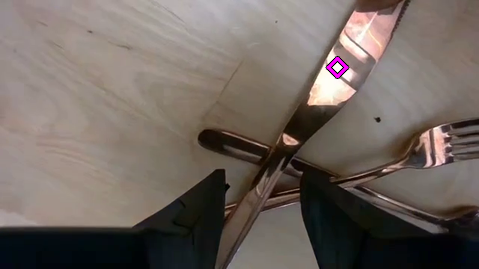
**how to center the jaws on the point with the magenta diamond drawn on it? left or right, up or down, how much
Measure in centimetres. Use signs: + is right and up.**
[+3.2, +4.7]

